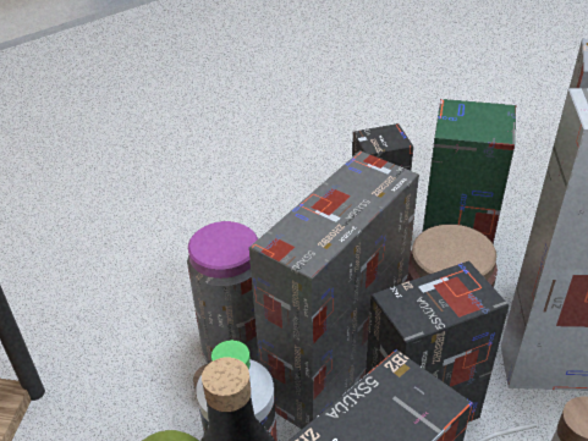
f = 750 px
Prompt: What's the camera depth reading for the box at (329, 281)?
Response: 58.6 centimeters.

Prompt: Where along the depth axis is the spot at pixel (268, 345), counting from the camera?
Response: 65.1 centimeters.

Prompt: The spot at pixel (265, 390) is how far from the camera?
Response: 60.8 centimeters.

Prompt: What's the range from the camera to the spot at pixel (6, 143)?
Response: 107.6 centimeters.

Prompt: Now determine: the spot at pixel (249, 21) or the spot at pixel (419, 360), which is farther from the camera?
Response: The spot at pixel (249, 21).

